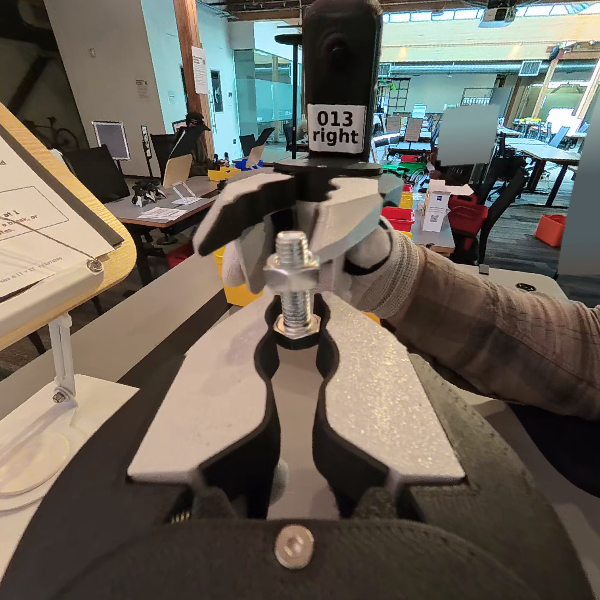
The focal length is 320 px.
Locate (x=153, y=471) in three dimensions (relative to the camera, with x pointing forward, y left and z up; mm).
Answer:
(60, 29, -34)

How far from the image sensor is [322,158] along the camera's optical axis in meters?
0.24

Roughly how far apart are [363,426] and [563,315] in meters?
0.33

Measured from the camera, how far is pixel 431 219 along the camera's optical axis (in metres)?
1.94

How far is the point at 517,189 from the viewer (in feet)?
7.43

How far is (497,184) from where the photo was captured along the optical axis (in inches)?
183.77

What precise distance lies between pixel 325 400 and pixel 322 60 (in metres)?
0.21

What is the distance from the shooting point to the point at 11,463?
285 millimetres

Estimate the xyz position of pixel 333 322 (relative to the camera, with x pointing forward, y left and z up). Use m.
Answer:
(0.107, -0.011, -0.008)

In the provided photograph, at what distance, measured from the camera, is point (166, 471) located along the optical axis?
0.06 m

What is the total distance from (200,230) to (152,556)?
10.6 cm

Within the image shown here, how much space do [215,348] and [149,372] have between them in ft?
1.20

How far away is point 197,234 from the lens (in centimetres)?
12.5

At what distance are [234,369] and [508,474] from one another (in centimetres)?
6.6

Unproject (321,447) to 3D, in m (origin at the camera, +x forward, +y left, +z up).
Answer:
(0.072, -0.005, -0.035)

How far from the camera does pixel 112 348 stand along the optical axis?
44.9cm

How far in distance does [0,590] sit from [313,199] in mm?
203

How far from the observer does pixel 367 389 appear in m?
0.08
